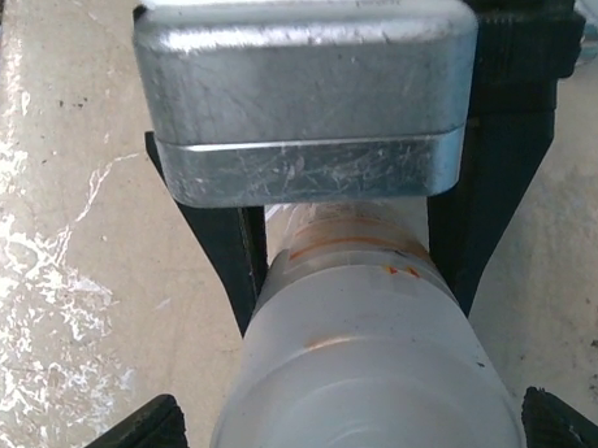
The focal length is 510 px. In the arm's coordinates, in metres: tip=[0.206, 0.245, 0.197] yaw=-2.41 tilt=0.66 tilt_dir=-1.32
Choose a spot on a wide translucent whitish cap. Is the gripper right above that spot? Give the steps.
Wide translucent whitish cap: pixel (364, 438)
Going straight down, the gripper lands at: (352, 419)
Gap right in the image ≈ -0.004 m
Gap up in the image ≈ 0.001 m
Image right, in the arm's axes = (cos(yaw), sin(yaw)) = (cos(-2.41), sin(-2.41)) = (-0.744, -0.668)
Image up, in the arm's axes = (-sin(yaw), cos(yaw)) = (0.668, -0.744)
Move = gap right × image right + gap up × image up = -0.004 × (-0.744, -0.668) + 0.001 × (0.668, -0.744) = (0.004, 0.002) m
Target = tip + move = (0.206, 0.245) + (0.004, 0.002) = (0.210, 0.247) m
Length of the move = √(0.004² + 0.002²) = 0.004 m
Lined up (within 0.02 m)? 0.004 < 0.02, so yes
